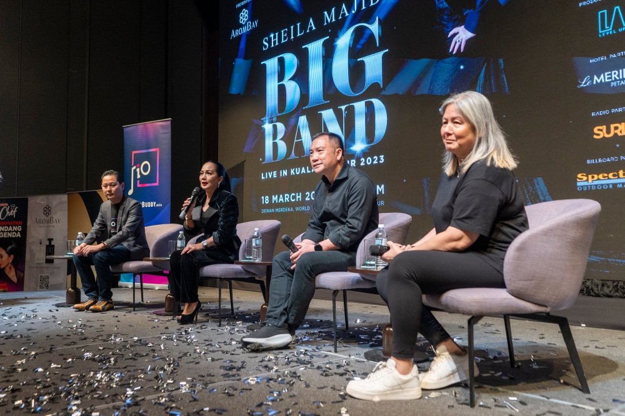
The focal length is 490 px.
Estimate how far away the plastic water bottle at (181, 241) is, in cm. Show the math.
Edge pixels: (182, 230), (180, 250)
Physical size across the line of sight ~ 17.7 cm
Size in pixels = sqrt((182 - 180)**2 + (250 - 230)**2) = 20 px
Distance from the camera = focal length * physical size / size in pixels = 490 * 17.7 / 20 = 433.6 cm
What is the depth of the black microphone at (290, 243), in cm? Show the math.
Edge pixels: (282, 235), (297, 251)
Physical size across the line of sight ~ 12.3 cm
Size in pixels = sqrt((297 - 282)**2 + (251 - 235)**2) = 22 px
Distance from the camera = focal length * physical size / size in pixels = 490 * 12.3 / 22 = 274.0 cm
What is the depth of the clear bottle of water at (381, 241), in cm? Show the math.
Edge pixels: (380, 223), (381, 268)
Physical size across the line of sight ~ 25.5 cm
Size in pixels = sqrt((381 - 380)**2 + (268 - 223)**2) = 45 px
Distance from the camera = focal length * physical size / size in pixels = 490 * 25.5 / 45 = 277.7 cm
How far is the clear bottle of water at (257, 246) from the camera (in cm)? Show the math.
Edge pixels: (257, 227), (256, 261)
Physical size across the line of sight ~ 26.3 cm
Size in pixels = sqrt((257 - 256)**2 + (261 - 227)**2) = 34 px
Distance from the camera = focal length * physical size / size in pixels = 490 * 26.3 / 34 = 379.0 cm
